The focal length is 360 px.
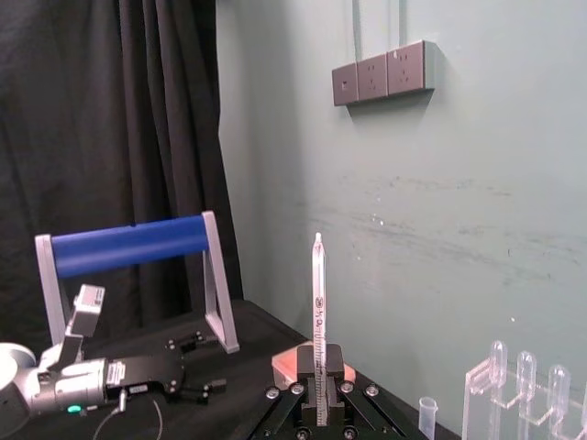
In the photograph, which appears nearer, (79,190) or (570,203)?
(570,203)

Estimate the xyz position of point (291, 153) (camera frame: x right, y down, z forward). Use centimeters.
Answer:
(-1.8, -23.0, 114.8)

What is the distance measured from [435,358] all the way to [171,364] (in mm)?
607

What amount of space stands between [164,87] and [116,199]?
40.8 centimetres

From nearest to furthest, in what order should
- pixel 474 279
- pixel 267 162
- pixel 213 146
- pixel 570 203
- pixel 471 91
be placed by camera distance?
pixel 570 203
pixel 471 91
pixel 474 279
pixel 213 146
pixel 267 162

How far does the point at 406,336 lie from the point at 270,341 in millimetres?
355

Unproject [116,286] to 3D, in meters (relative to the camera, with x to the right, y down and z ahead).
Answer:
(-0.599, 0.202, 1.195)

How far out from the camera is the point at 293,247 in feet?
4.088

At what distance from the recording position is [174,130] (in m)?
1.000

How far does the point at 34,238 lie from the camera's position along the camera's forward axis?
1.181m

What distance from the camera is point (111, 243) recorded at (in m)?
0.633

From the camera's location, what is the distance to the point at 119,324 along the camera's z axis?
1.221m

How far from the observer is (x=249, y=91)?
1286 millimetres

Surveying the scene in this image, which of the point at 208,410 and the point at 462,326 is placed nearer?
the point at 208,410

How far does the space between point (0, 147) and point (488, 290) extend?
140.7cm

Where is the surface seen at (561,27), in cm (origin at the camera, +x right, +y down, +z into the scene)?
(38.5, -28.9, 52.1)

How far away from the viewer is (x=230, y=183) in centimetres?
156.0

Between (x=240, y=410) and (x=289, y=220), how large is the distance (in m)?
0.743

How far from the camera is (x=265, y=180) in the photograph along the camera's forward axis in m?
1.314

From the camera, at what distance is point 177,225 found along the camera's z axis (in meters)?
0.690

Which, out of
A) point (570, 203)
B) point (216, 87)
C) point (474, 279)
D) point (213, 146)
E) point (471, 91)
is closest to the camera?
point (570, 203)

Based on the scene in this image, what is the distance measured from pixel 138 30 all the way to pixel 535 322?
1.231 meters

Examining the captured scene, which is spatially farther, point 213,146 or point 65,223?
point 65,223
